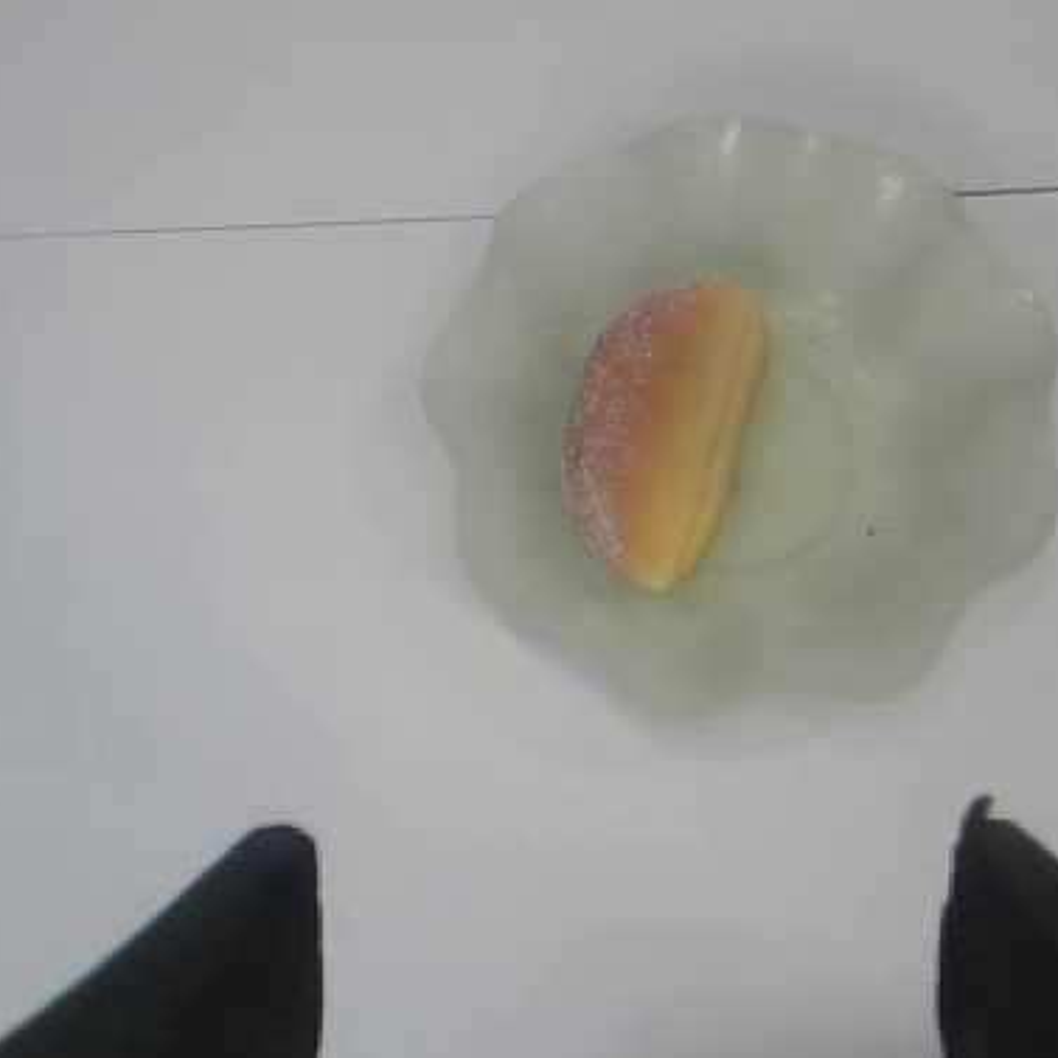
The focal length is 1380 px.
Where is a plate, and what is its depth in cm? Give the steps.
Pixel: (896, 475)
Edges: (430, 416), (1048, 416)
Size in pixels = 1048 - 430 = 618 px
Physical size: about 21.1 cm
Distance from the camera = focal length * physical size / size in pixels = 1380 * 21.1 / 618 = 47.1 cm
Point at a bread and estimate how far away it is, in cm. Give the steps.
Pixel: (658, 422)
Edges: (617, 574), (698, 282)
Size in pixels = sqrt((698 - 617)^2 + (574 - 282)^2) = 303 px
Physical size: about 10.9 cm
Distance from the camera = focal length * physical size / size in pixels = 1380 * 10.9 / 303 = 49.6 cm
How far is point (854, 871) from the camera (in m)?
0.482
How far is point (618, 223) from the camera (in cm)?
50.8
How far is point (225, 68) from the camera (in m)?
0.575
